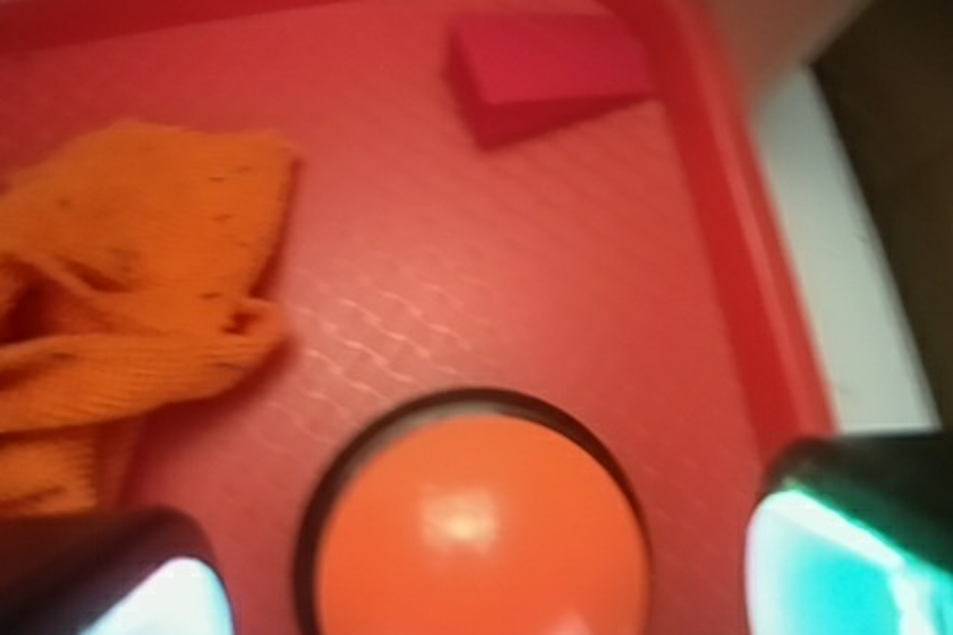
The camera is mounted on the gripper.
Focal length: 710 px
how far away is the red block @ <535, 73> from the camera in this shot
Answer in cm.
~19.6cm
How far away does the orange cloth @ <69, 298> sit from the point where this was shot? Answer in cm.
~13.9cm
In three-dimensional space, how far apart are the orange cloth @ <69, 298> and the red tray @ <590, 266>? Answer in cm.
~13.0cm
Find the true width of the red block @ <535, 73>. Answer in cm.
~3.3cm
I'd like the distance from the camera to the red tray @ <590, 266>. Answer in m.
~0.203m
